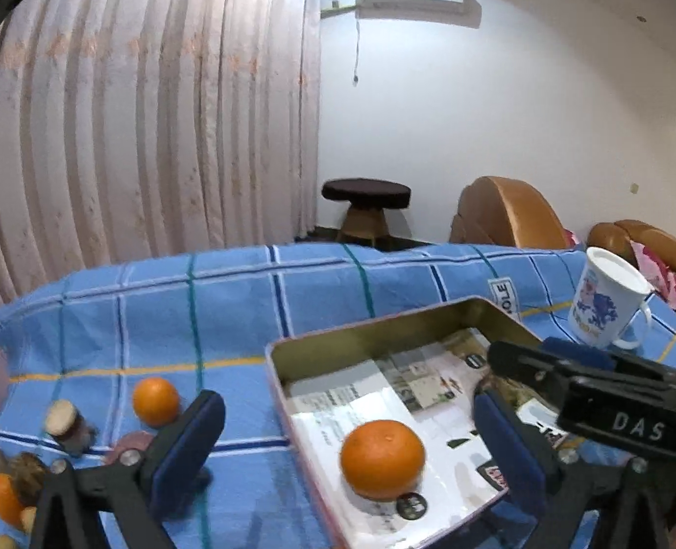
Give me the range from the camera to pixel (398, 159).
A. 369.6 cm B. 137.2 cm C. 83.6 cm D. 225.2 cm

D.

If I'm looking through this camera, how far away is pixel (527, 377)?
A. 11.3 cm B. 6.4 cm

A.

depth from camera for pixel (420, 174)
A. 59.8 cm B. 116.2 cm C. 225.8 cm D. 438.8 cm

C.

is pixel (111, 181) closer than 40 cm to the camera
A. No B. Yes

A.

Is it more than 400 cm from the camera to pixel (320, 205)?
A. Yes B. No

B.

